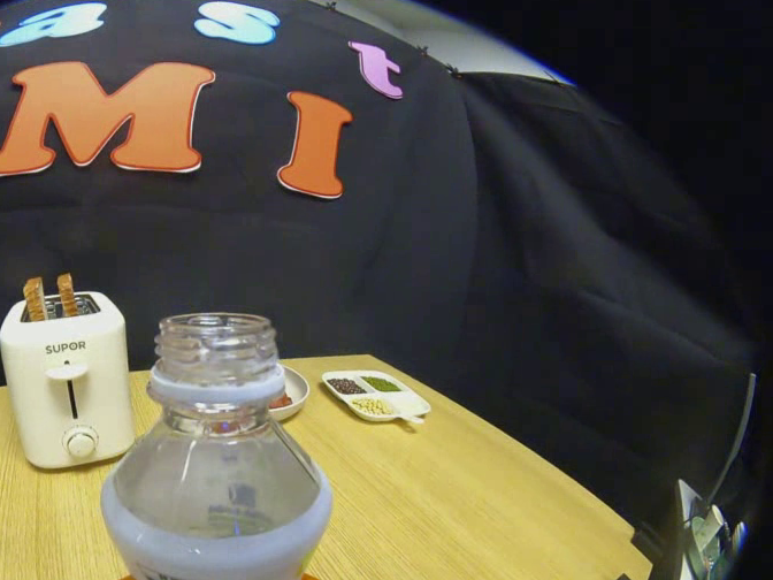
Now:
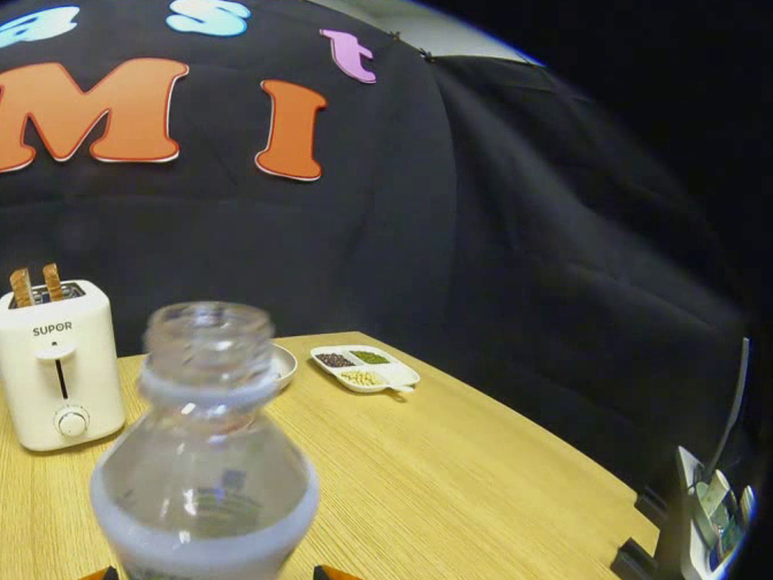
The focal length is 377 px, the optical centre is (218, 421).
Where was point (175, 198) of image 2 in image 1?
[194, 211]
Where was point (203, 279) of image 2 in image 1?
[217, 296]
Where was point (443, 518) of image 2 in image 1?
[445, 553]
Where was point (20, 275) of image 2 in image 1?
[33, 285]
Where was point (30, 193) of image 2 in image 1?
[47, 198]
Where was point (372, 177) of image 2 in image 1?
[393, 198]
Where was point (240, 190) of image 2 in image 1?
[261, 205]
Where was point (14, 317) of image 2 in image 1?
[26, 330]
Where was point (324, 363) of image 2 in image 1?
[336, 388]
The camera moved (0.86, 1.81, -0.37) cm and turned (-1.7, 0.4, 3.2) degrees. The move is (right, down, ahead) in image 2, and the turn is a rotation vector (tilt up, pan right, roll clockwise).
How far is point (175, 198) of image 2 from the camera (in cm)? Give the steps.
In image 1: (194, 211)
Lens distortion: too large to triangulate
Depth ≈ 53.1 cm
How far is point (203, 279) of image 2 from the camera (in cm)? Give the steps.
In image 1: (217, 296)
Lens distortion: too large to triangulate
Depth ≈ 63.7 cm
